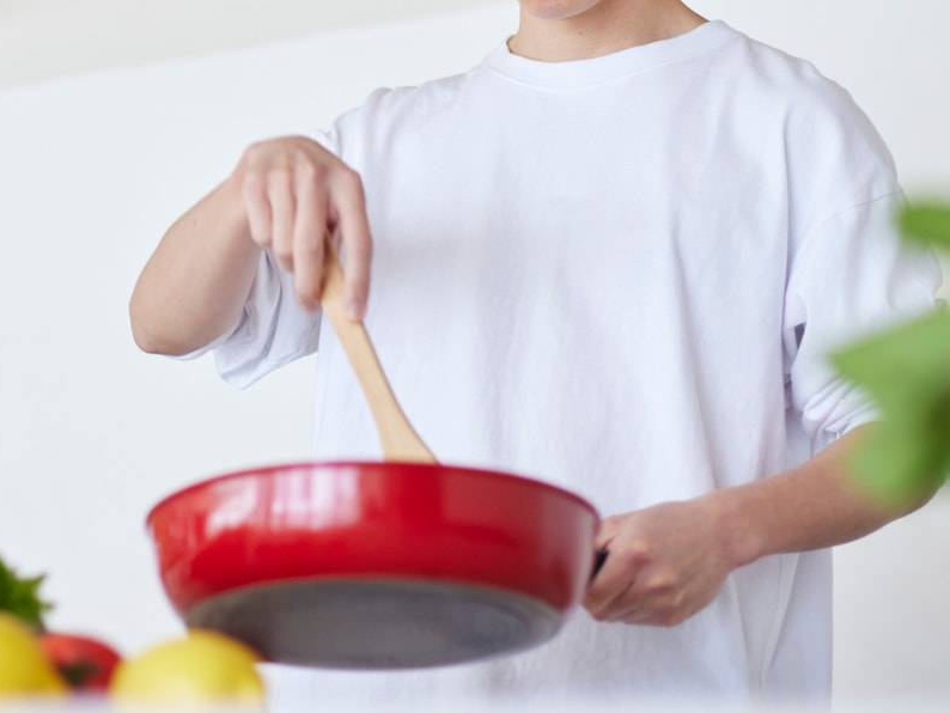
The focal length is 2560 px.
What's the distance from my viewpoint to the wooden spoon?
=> 1.76 metres.
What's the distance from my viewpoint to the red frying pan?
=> 1.47 metres.
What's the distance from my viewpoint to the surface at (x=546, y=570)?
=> 1.53 metres.
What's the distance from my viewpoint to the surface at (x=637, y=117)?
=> 2.33 metres.
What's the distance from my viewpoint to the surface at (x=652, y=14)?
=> 2.41 metres.
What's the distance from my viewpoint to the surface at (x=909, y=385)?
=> 1.01 metres.
